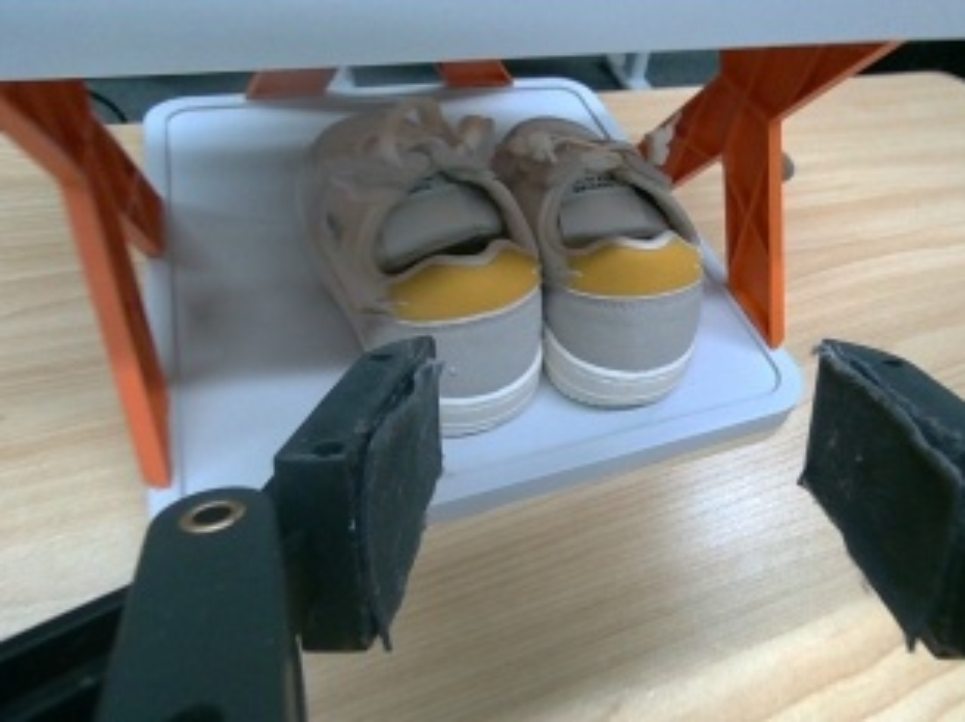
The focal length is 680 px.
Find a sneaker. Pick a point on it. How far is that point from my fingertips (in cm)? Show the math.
Where the fingertips would meet: at (621, 387), depth ~ 11.2 cm
Sneaker: at (421, 231), depth ~ 22.2 cm
Forward = object depth - fingertip depth = 22.2 - 11.2 = 11.0 cm
Right of the fingertips ~ -5.5 cm
Down from the fingertips ~ -4.5 cm
Distance = sqrt(forward**2 + right**2 + down**2) = sqrt(11.0**2 + (-5.5)**2 + (-4.5)**2) = 13.1 cm
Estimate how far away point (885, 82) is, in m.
0.51
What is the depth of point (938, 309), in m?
0.34
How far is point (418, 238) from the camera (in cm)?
22.1
